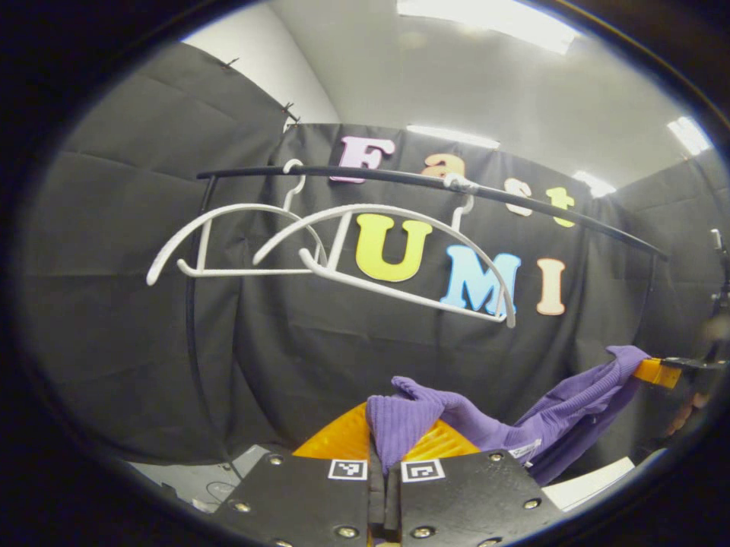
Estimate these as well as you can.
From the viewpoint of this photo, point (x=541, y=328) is 90 cm away.
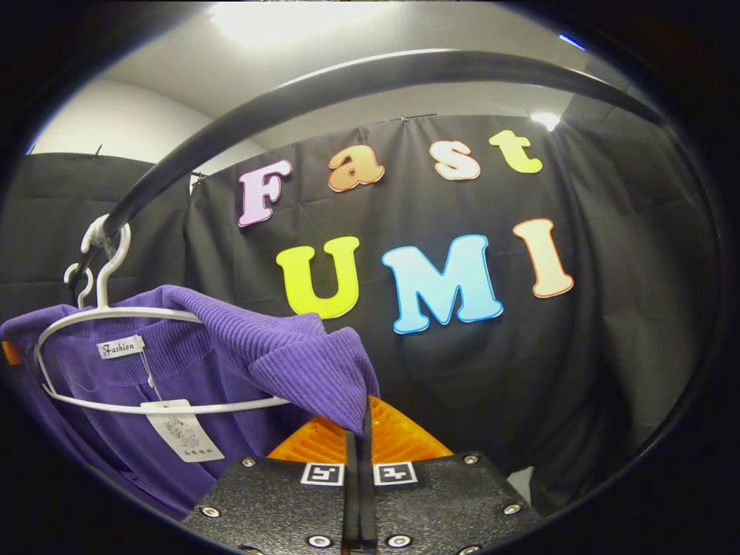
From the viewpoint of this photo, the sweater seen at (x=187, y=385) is 13 cm away.
